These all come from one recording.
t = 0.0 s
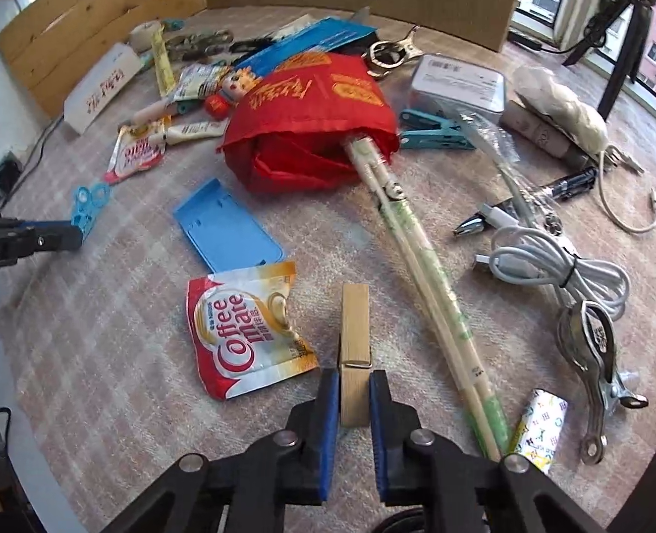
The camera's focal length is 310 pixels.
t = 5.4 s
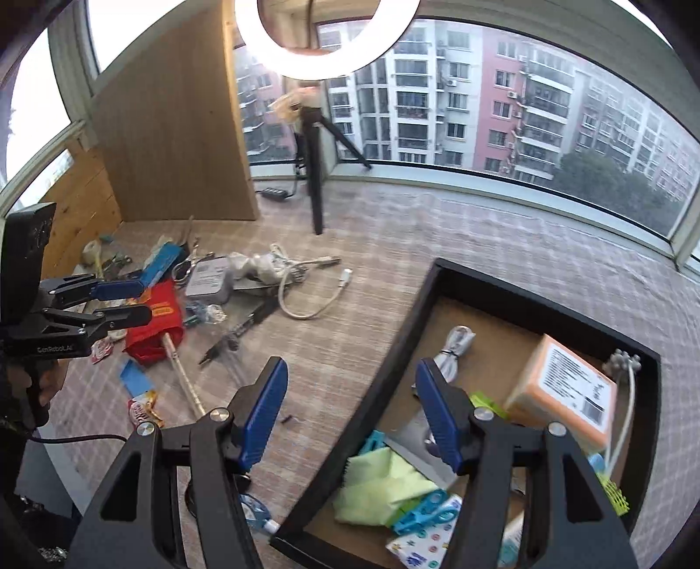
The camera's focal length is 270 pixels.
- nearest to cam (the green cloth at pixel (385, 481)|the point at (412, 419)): The green cloth at pixel (385, 481).
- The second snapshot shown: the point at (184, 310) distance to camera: 345mm.
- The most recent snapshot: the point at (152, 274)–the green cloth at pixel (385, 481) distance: 462mm.
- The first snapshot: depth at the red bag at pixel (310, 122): 152mm.
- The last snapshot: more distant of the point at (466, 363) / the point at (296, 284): The point at (296, 284).
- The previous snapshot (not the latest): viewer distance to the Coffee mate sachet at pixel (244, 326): 134mm.
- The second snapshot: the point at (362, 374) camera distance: 266mm.
